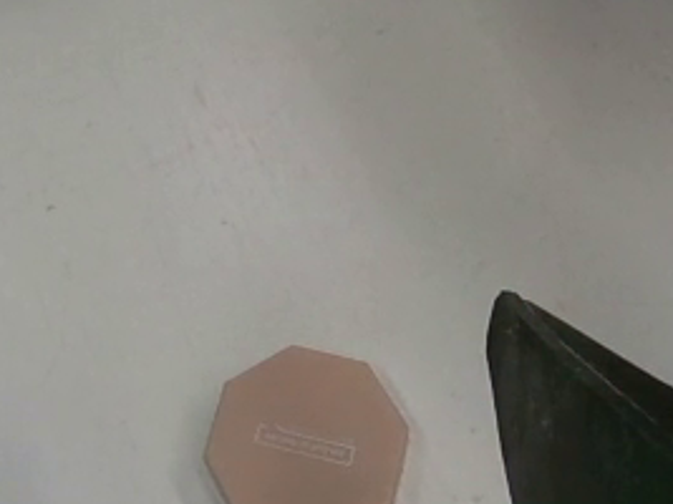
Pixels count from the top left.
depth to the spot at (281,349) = 34 cm
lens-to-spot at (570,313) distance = 37 cm
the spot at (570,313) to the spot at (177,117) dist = 18 cm
